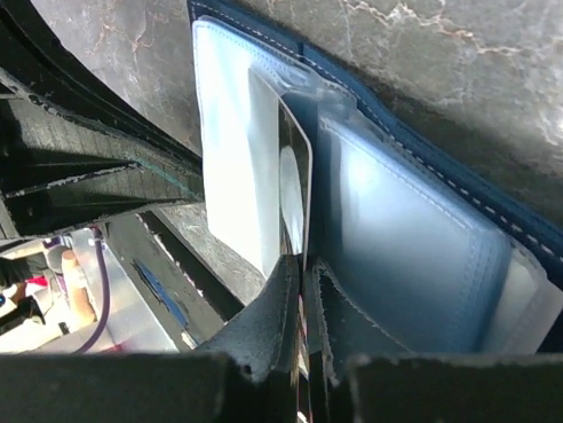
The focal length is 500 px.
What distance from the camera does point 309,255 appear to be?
0.14 m

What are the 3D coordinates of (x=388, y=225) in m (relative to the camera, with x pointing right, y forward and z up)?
(0.026, 0.120, -0.003)

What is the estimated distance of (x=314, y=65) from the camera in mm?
134

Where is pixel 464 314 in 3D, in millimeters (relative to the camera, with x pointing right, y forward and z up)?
(40, 106, -23)

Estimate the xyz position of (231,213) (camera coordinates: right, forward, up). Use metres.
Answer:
(-0.020, 0.203, -0.001)

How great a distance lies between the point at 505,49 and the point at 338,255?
73mm

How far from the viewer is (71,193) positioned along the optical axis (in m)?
0.20

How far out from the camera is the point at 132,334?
626 millimetres

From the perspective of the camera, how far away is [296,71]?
0.14 m

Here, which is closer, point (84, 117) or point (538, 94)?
point (538, 94)

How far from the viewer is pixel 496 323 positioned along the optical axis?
0.10 m

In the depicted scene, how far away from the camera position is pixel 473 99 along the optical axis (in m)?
0.10

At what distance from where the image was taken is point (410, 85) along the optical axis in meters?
0.11

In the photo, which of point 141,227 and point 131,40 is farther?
point 141,227

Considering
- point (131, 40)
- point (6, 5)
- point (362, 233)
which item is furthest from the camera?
point (131, 40)

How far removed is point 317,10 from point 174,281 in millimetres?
270

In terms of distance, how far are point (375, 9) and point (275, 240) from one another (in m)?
0.09

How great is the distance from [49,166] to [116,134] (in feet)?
0.10

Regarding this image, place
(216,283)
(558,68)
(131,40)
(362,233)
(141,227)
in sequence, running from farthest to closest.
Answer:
(141,227)
(216,283)
(131,40)
(362,233)
(558,68)

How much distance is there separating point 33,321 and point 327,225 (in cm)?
149.2

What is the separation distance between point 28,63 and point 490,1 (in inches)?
5.83

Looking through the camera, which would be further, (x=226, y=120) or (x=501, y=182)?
(x=226, y=120)

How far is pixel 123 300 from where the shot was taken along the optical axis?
58.6 cm
